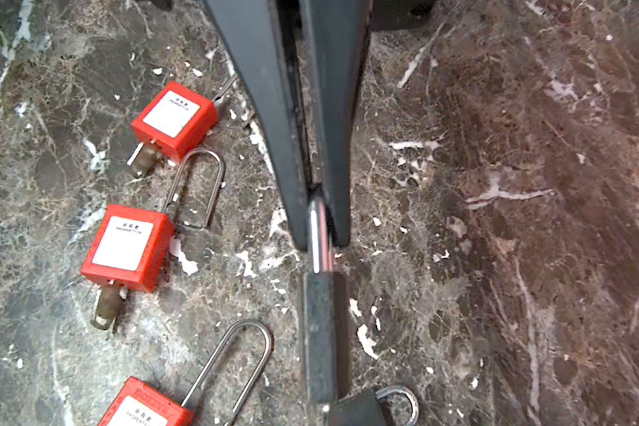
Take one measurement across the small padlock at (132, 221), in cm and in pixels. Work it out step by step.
True size ≈ 4.4 cm
Edges: (113, 205), (167, 250)
Size in pixels = √((167 − 113)² + (250 − 205)²) = 70 px
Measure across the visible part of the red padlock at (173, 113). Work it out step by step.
True size ≈ 4.3 cm
Edges: (156, 97), (202, 140)
Size in pixels = √((202 − 156)² + (140 − 97)²) = 63 px
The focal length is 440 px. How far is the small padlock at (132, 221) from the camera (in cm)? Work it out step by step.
Depth = focal length × true size ÷ size in pixels = 440 × 4.4 ÷ 70 = 27.7 cm
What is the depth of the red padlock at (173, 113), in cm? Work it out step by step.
Depth = focal length × true size ÷ size in pixels = 440 × 4.3 ÷ 63 = 30.0 cm
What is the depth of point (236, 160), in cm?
33.1
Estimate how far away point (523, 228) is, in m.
0.328
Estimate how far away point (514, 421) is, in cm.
27.4
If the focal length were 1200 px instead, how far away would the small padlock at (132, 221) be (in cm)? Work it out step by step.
Depth = focal length × true size ÷ size in pixels = 1200 × 4.4 ÷ 70 = 75.4 cm
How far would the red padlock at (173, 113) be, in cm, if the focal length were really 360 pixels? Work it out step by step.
Depth = focal length × true size ÷ size in pixels = 360 × 4.3 ÷ 63 = 24.6 cm
